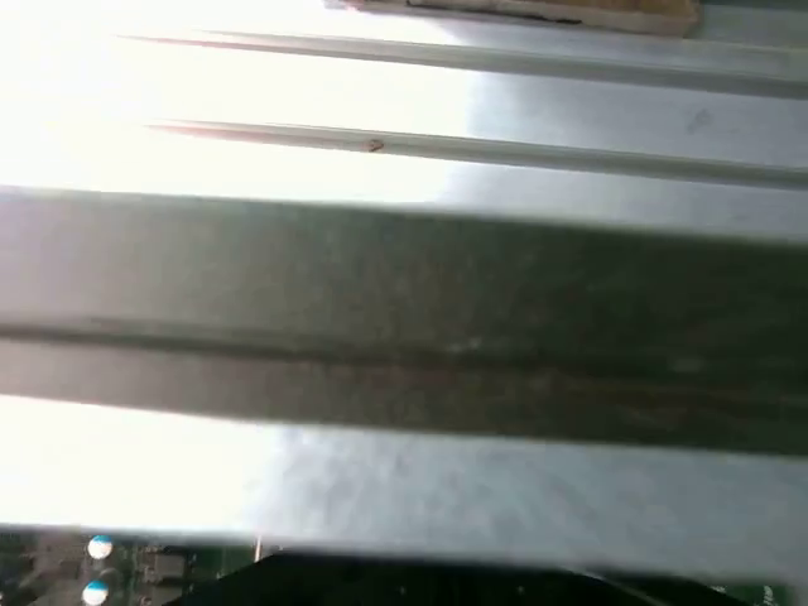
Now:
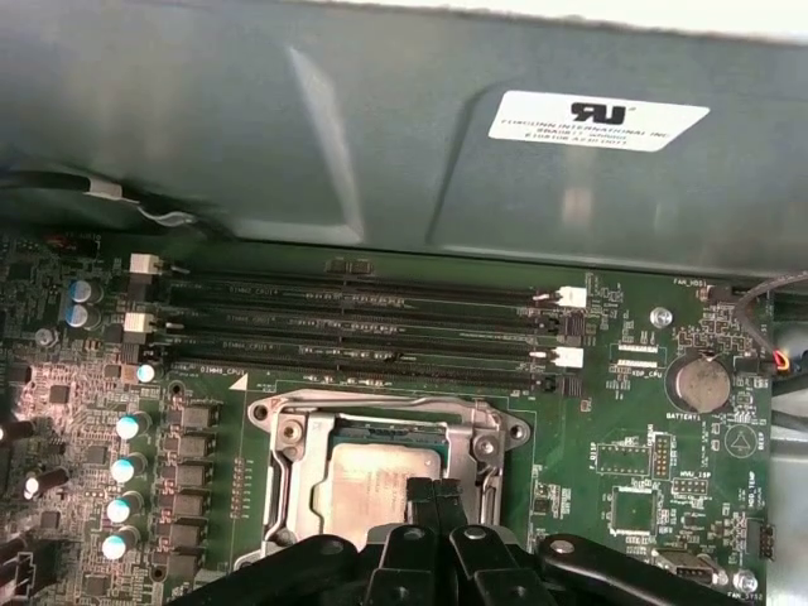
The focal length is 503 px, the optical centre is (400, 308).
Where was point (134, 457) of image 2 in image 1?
[108, 575]
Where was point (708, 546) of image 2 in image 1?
out of view
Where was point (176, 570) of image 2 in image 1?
out of view
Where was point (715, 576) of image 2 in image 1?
out of view
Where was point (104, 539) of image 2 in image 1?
out of view
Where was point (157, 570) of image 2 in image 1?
out of view
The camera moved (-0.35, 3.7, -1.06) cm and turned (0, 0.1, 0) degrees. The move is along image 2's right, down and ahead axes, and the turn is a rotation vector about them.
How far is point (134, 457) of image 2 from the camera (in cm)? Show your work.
In image 1: (108, 575)
Lens distortion: small
Without the rotation = (108, 575) rotated by (0, -0.1, 0) degrees = (107, 575)
Disparity in y = 575 - 457 = 118 px
Pixels from centre = 575 - 308 = 267 px
Depth = (focal length × move down - pixels from centre × move ahead) / disparity = (503 × 3.7 - 267 × (-1.06)) / 118 = (1861.1 - (-283.02)) / 118 = 2144.12 / 118 = 18.2 cm
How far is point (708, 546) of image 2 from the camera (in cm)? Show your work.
In image 1: out of view, so can't triangulate
Depth ≈ 18.3 cm
